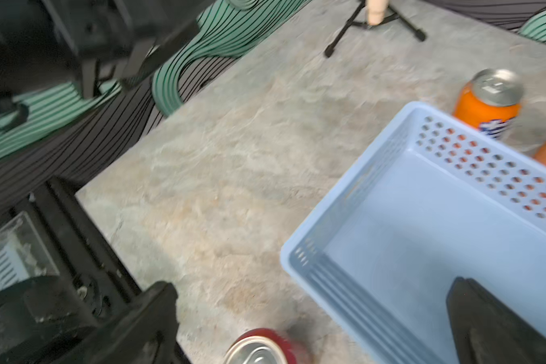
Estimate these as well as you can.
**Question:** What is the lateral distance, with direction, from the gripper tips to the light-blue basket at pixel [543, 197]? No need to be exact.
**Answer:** 10 inches right

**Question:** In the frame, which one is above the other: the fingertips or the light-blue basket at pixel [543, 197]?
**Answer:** the light-blue basket at pixel [543, 197]

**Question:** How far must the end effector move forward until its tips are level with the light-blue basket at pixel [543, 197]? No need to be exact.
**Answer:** 8 inches

